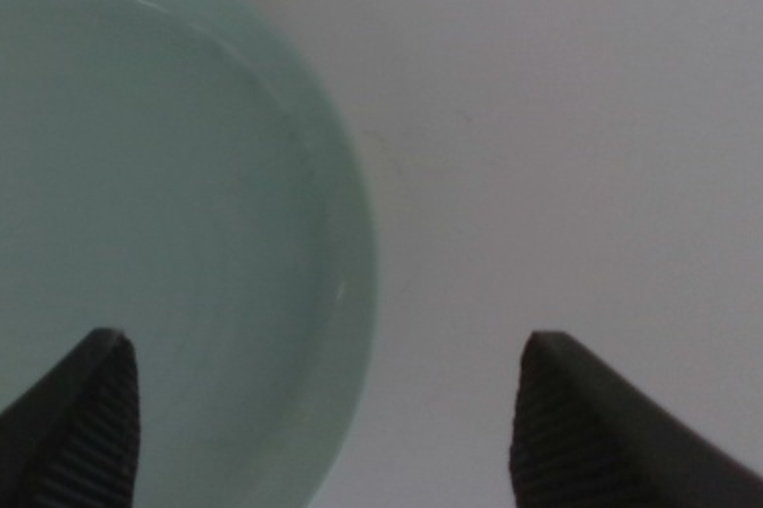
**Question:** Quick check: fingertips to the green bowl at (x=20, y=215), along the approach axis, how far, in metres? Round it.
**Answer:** 0.13m

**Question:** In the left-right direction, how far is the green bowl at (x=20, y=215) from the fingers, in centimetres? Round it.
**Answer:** 8cm to the left

